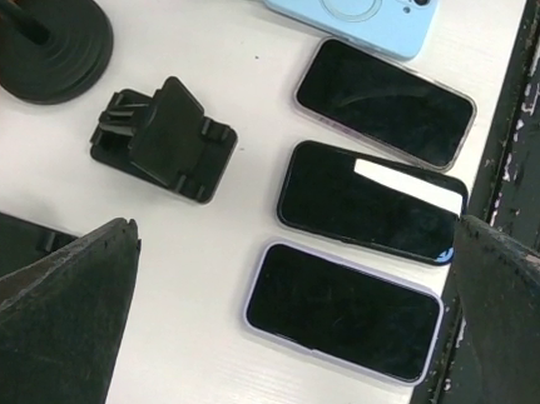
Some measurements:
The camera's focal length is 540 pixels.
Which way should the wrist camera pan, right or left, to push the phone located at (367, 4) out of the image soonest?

Left.

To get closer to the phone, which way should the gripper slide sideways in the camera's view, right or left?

Right.

